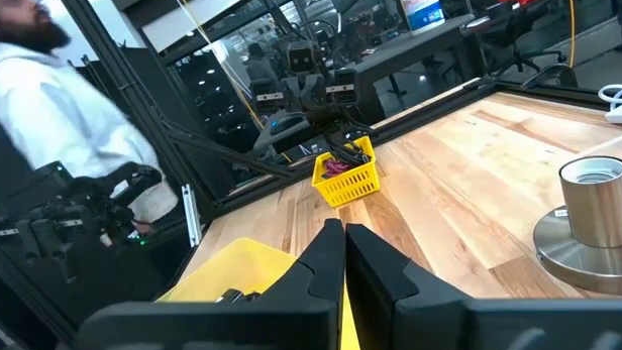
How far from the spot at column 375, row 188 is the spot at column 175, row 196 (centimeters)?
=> about 52.7 centimetres
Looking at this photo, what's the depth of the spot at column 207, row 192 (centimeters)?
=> about 82.5 centimetres
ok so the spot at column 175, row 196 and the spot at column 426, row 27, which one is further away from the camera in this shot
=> the spot at column 426, row 27
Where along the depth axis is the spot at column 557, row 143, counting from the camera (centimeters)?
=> about 43.7 centimetres
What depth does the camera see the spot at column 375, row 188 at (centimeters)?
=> about 55.2 centimetres
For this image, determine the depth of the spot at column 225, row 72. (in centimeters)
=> about 350.0 centimetres
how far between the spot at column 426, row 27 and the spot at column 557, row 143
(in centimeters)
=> about 74.6 centimetres
